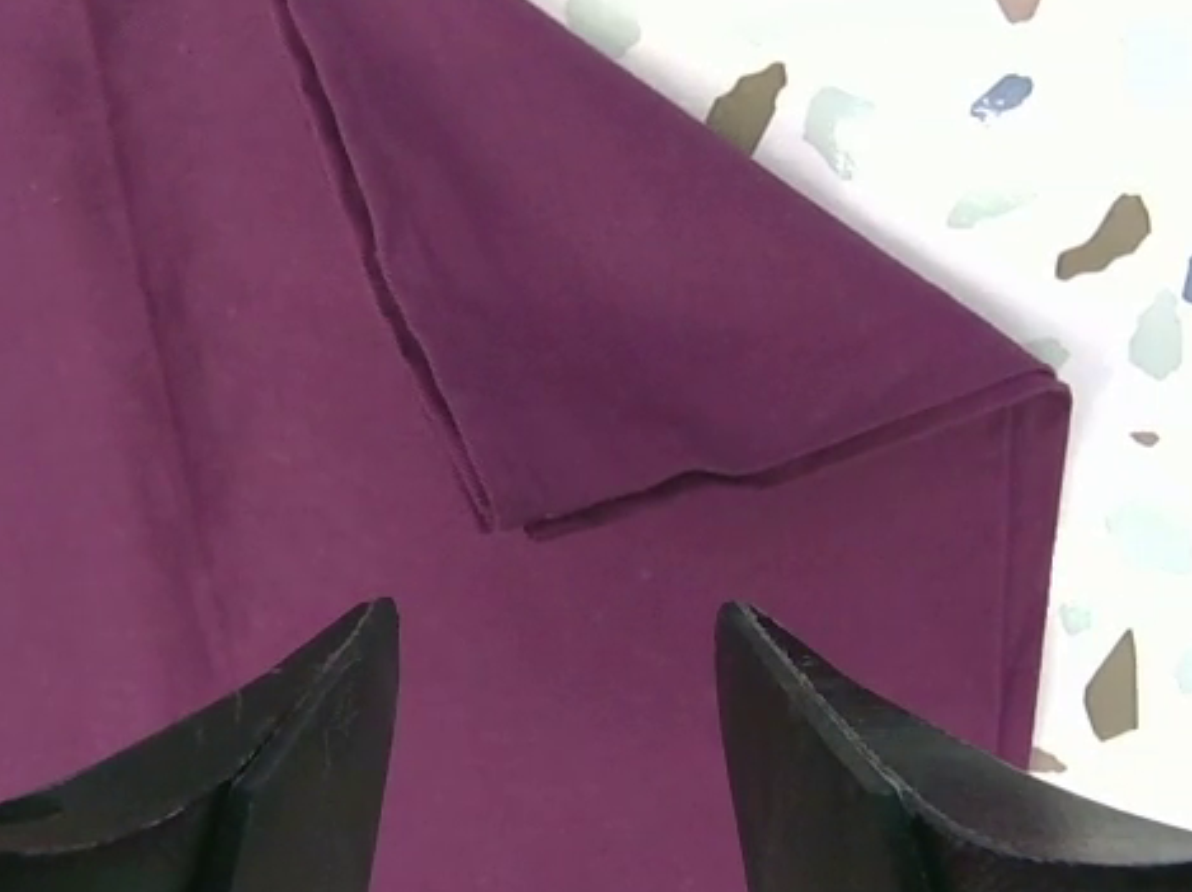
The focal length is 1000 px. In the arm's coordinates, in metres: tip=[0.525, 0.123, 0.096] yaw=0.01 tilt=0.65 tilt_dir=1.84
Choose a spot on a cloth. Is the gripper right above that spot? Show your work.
Cloth: pixel (156, 191)
Going straight down, the gripper lands at: (624, 497)
Error right in the picture: about -0.101 m
Error up in the picture: about 0.065 m
Picture right, in the arm's axes = (cos(yaw), sin(yaw)) = (cos(0.01), sin(0.01)) = (1.000, 0.010)
Picture up, in the arm's axes = (-sin(yaw), cos(yaw)) = (-0.010, 1.000)
Move = error right * picture right + error up * picture up = -0.101 * (1.000, 0.010) + 0.065 * (-0.010, 1.000) = (-0.102, 0.064) m
Goal = tip + move = (0.525, 0.123) + (-0.102, 0.064) = (0.423, 0.187) m
Length of the move = sqrt((-0.102)^2 + 0.064^2) = 0.120 m
Lined up (within 0.02 m)? 0.120 >= 0.02, so no
